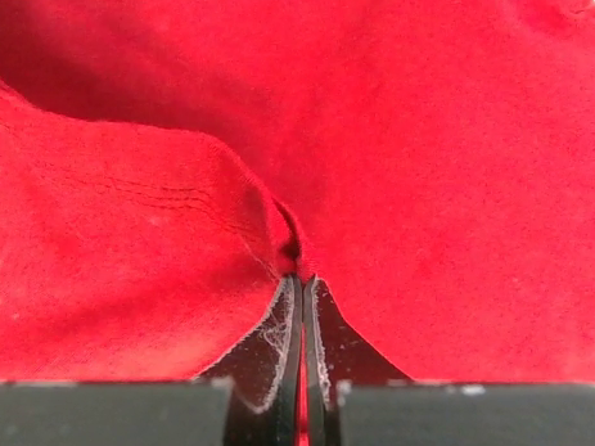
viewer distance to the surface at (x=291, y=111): 6.5 inches
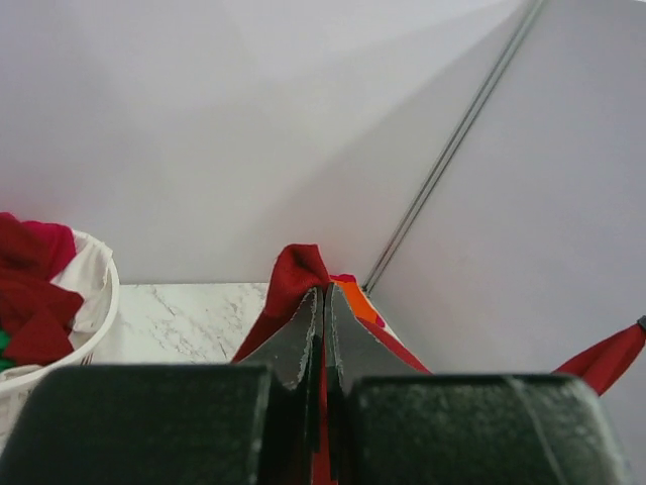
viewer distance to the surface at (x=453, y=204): 42.6 inches
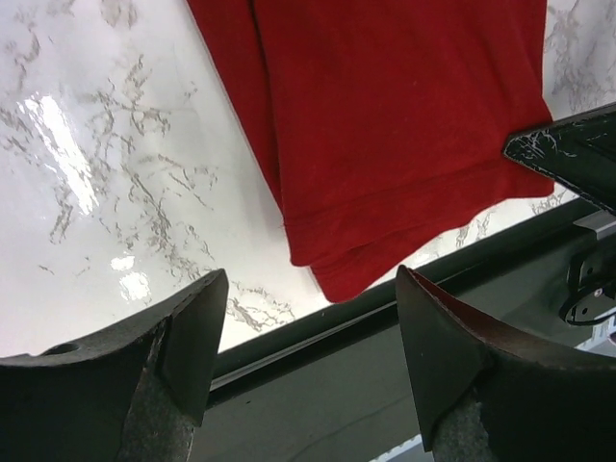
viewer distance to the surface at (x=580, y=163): 7.9 inches
